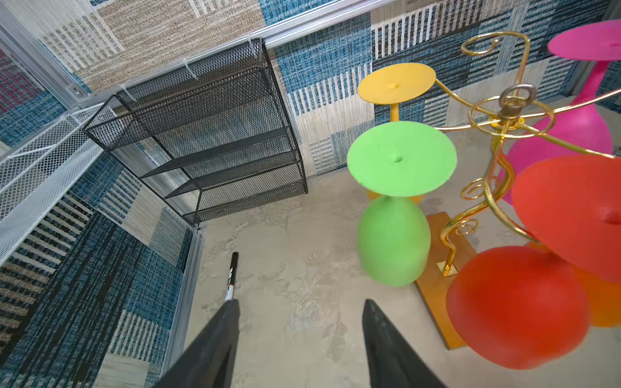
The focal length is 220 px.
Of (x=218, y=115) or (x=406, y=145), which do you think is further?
(x=218, y=115)

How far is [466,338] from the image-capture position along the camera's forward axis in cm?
19.6

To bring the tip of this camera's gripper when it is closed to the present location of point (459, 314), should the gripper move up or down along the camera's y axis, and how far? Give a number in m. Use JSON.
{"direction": "down", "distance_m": 0.058}

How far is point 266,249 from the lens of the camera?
0.561 m

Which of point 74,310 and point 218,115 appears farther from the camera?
point 218,115

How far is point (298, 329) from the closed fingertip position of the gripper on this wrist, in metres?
0.385

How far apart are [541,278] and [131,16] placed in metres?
0.636

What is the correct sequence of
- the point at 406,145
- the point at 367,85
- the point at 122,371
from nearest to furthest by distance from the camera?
the point at 406,145 → the point at 367,85 → the point at 122,371

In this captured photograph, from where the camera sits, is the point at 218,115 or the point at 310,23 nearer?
the point at 310,23

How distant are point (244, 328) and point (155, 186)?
0.431m

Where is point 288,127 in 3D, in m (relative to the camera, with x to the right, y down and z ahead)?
(-0.022, -0.134, 0.520)

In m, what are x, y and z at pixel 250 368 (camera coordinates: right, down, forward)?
(-0.088, 0.313, 0.402)

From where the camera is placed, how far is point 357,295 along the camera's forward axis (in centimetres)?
42.8

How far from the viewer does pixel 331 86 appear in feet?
1.781

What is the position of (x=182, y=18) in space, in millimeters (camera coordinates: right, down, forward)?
(-217, -299, 411)

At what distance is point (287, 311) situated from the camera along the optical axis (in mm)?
448

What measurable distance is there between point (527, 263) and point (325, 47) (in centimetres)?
48.7

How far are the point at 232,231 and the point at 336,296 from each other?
345mm

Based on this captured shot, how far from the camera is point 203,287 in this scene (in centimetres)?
54.3

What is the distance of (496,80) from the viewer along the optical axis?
1.935 ft

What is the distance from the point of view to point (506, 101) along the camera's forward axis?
182 mm

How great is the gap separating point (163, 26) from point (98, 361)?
58.6 cm

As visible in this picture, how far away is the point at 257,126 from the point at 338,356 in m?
0.506

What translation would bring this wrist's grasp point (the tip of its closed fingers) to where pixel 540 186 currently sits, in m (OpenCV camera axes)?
(0.136, -0.051, 0.027)

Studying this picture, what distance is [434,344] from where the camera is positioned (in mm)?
348

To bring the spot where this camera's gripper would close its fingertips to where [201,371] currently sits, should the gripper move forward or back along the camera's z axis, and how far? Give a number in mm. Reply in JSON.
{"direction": "back", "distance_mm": 38}

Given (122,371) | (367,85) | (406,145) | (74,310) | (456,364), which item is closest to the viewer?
(406,145)
